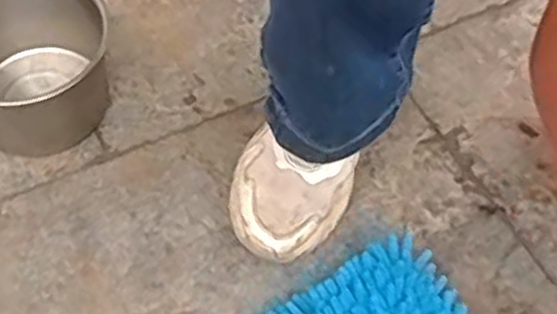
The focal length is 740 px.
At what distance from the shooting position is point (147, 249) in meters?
0.655

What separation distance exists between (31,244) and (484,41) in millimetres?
504

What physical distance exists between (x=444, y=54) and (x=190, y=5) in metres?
0.274

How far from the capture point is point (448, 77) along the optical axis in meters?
0.775

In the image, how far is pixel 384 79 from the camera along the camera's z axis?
588mm

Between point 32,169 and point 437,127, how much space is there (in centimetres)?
39.2

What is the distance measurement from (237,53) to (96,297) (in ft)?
0.965

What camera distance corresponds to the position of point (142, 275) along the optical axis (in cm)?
64.2

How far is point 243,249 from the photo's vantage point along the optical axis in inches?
26.11

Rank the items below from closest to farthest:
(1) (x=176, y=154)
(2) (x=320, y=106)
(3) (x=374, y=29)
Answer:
(3) (x=374, y=29) < (2) (x=320, y=106) < (1) (x=176, y=154)

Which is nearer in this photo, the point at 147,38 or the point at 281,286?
the point at 281,286

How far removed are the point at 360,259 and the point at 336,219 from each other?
0.057 m

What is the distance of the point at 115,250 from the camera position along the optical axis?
653mm

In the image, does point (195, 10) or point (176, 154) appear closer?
point (176, 154)

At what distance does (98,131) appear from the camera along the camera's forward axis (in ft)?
2.333

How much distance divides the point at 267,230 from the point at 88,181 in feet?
0.594

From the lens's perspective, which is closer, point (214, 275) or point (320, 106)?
point (320, 106)

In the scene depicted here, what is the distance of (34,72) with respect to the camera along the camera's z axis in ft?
2.439

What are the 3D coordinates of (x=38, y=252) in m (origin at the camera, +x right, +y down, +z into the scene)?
(-0.212, 0.085, 0.645)

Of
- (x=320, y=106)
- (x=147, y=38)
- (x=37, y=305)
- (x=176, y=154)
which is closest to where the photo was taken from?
(x=320, y=106)

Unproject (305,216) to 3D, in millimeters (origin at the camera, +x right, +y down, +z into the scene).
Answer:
(21, 49, 628)

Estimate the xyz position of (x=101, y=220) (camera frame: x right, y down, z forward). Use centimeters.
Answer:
(-16.0, 5.8, 66.5)

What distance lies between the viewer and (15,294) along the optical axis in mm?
627
